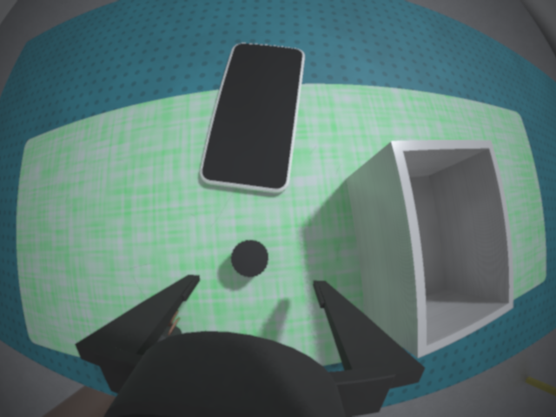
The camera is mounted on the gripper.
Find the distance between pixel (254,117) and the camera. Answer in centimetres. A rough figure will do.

20

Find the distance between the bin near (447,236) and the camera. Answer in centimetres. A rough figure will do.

18

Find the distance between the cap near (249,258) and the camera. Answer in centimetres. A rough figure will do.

16

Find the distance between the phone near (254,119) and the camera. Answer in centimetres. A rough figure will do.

20

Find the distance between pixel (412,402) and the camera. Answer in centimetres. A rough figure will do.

97

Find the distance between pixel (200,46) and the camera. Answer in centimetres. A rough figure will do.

22

